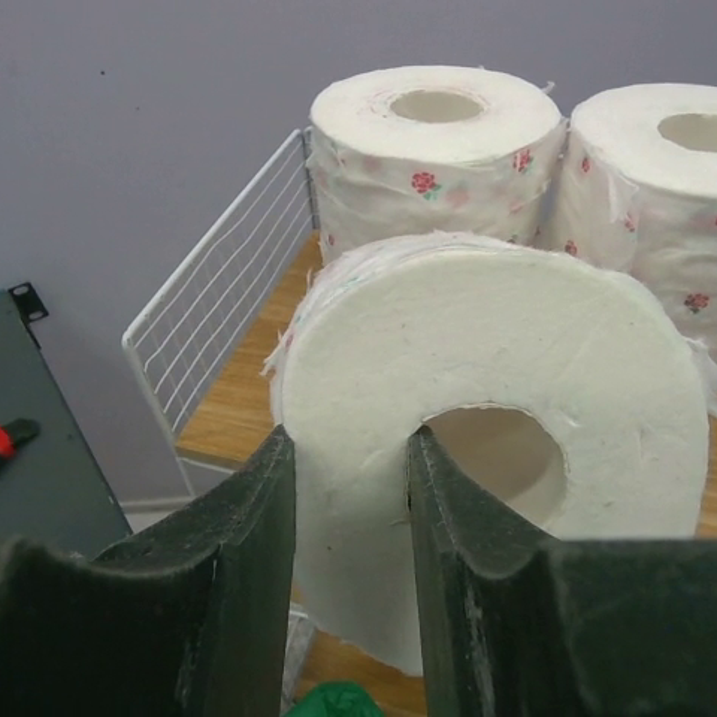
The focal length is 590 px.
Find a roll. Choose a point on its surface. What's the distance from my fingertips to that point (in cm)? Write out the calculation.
Where the fingertips would meet: pixel (357, 439), depth ~ 14.9 cm
Roll: pixel (423, 150), depth ~ 23.2 cm
Ahead = object depth - fingertip depth = 23.2 - 14.9 = 8.3 cm
Right of the fingertips ~ 2.3 cm
Down from the fingertips ~ -10.3 cm
Total distance = sqrt(ahead**2 + right**2 + down**2) = sqrt(8.3**2 + 2.3**2 + (-10.3)**2) = 13.4 cm
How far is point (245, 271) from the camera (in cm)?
31.5
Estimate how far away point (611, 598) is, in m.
0.031
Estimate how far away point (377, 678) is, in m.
0.570
